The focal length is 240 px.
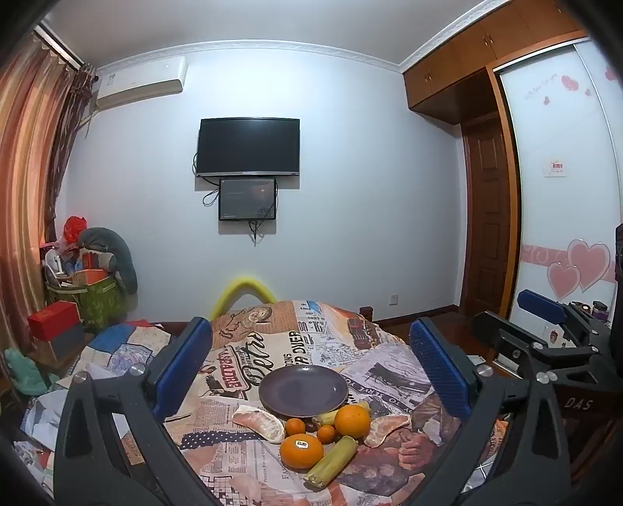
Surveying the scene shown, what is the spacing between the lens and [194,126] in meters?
1.452

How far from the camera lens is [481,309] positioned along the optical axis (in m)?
1.884

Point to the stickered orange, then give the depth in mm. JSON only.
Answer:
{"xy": [301, 450], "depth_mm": 254}

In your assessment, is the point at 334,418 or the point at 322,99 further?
the point at 322,99

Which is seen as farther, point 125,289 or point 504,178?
point 504,178

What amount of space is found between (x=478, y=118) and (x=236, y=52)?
90.75 inches

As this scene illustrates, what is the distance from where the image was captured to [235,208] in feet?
5.055

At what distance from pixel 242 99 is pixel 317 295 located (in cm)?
165.2

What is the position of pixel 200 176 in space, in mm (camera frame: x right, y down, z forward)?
(-771, -516, 1467)

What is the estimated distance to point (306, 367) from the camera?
0.549m

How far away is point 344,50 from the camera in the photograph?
5.176ft

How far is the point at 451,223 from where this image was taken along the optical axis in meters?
2.125

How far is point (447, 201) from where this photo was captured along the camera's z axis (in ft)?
6.837

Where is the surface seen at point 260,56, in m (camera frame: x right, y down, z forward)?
(-0.434, -1.631, 1.477)

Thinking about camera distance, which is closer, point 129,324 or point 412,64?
point 129,324

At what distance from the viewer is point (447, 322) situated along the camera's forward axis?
2035 mm

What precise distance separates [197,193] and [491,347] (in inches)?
69.49

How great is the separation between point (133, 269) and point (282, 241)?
116.1 cm

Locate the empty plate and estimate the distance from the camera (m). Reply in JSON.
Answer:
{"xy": [304, 390], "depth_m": 0.473}
